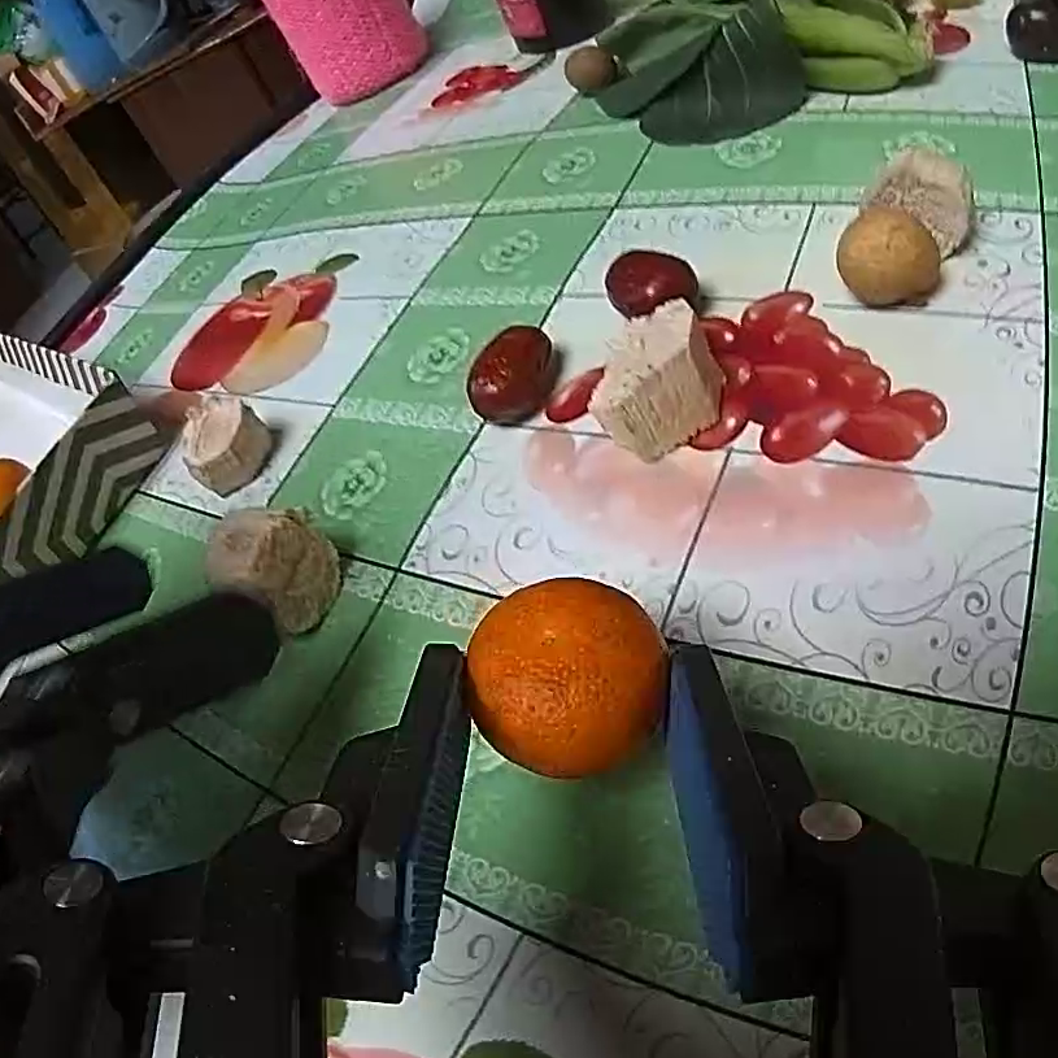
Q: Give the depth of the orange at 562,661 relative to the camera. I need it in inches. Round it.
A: 4 inches.
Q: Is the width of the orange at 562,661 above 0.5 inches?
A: Yes.
